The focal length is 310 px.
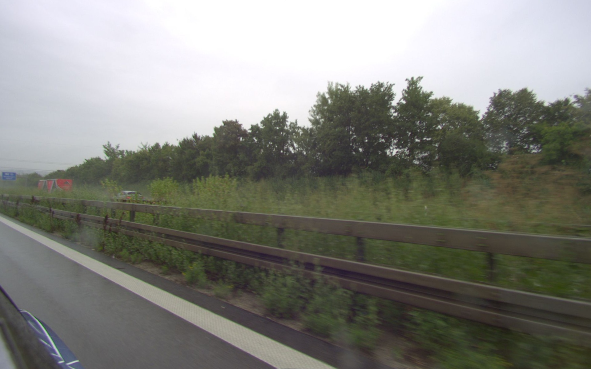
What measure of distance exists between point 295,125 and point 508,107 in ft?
83.9

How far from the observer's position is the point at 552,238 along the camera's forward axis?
2.43 m

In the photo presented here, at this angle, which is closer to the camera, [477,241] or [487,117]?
[477,241]

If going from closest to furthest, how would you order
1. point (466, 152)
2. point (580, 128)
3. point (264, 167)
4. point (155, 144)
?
1. point (580, 128)
2. point (466, 152)
3. point (264, 167)
4. point (155, 144)

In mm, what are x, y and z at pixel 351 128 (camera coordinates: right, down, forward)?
(7031, -6204, 35863)

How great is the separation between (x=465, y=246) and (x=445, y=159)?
93.9ft

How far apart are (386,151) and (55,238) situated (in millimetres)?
31498

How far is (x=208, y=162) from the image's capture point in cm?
5055

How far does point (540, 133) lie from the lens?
2426cm

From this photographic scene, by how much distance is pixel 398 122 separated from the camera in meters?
31.6

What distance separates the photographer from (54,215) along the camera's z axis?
11.7 metres

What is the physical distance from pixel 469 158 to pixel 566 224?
90.5 ft

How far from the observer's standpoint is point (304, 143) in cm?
3712

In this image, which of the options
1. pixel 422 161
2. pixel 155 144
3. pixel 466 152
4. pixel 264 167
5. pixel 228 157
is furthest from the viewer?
pixel 155 144

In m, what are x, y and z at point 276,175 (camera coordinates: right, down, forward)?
(-1.90, -1.01, 40.87)

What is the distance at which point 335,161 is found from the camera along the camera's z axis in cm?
3303

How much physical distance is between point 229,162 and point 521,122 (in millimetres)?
36069

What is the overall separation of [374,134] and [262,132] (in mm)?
18847

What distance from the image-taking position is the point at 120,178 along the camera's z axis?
244 feet

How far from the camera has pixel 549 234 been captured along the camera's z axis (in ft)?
8.53

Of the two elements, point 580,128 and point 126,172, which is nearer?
point 580,128

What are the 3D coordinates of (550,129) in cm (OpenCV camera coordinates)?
(2000, -406, 2366)
